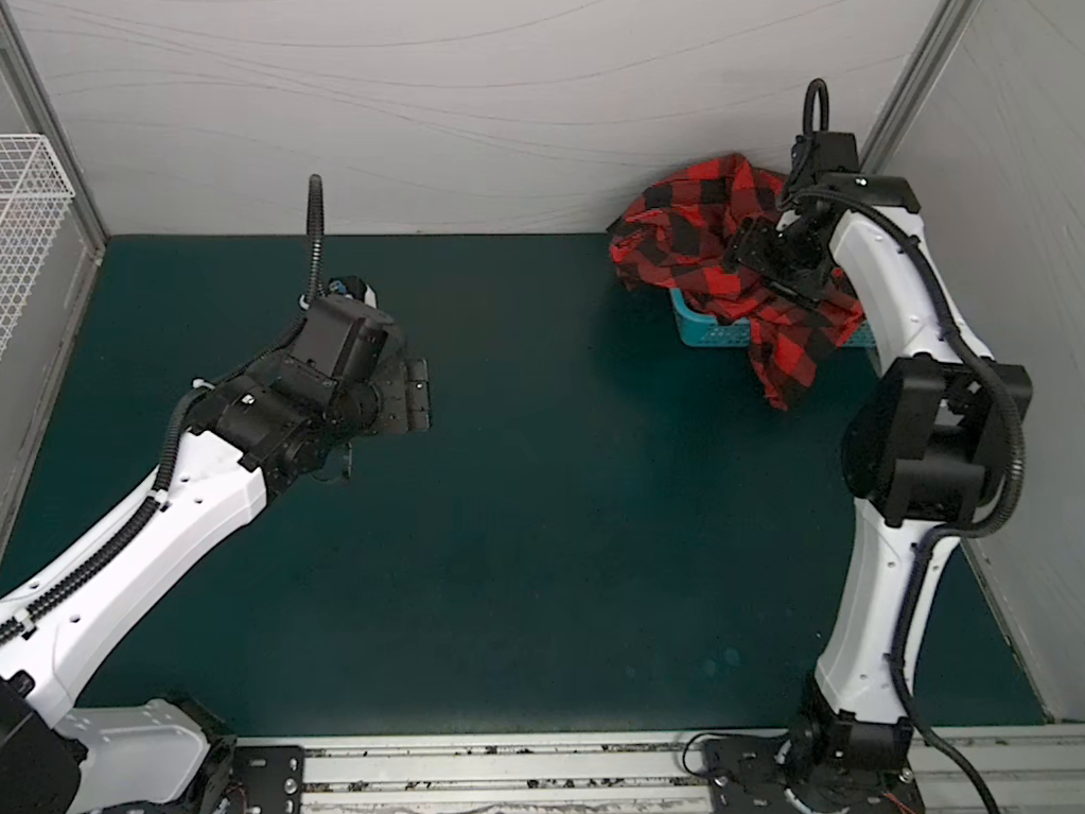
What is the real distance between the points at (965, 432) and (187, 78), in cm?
98.0
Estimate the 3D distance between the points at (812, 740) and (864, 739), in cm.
4.1
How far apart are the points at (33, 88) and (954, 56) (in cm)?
122.1
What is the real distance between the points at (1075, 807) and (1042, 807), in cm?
3.2
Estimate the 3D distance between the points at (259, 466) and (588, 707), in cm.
51.6
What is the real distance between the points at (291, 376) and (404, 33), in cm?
56.4
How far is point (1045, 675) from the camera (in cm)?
87.1
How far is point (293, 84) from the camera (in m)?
1.068
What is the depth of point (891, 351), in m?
0.606
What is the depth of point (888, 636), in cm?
62.6
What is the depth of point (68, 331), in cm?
117.9
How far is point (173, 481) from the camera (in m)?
0.498
